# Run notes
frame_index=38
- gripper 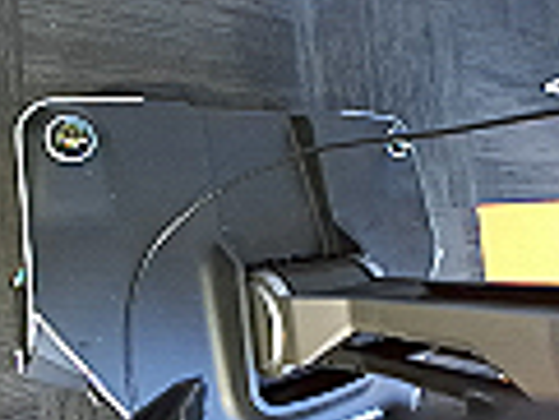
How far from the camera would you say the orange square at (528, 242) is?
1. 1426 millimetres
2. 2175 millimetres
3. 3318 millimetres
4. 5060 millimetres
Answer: 1.
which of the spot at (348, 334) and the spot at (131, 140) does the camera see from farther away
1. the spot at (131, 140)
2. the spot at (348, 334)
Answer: 1.
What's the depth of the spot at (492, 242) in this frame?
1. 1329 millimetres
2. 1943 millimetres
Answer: 1.
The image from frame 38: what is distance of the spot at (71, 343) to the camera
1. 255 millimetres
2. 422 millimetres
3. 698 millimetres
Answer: 2.
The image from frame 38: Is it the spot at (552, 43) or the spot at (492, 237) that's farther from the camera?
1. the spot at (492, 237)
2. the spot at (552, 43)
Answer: 2.
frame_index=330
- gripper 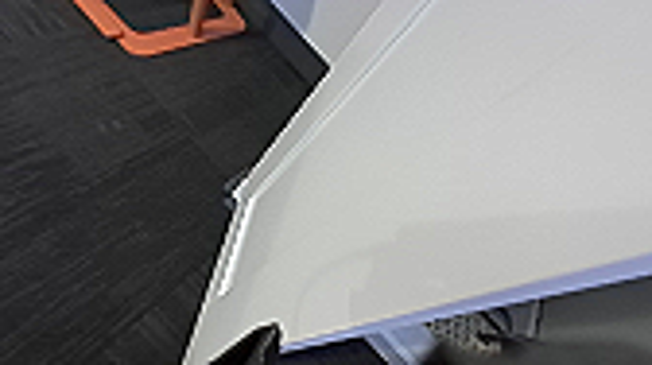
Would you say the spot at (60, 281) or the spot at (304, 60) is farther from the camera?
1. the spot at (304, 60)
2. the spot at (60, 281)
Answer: 1.
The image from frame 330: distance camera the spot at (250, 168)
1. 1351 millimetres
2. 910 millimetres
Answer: 2.
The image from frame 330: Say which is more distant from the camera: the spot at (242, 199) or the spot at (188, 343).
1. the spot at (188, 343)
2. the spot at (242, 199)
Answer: 2.
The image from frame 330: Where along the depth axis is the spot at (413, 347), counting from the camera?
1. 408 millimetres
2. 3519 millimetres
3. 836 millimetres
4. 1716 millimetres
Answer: 3.
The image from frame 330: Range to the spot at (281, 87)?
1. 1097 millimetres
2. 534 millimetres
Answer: 1.
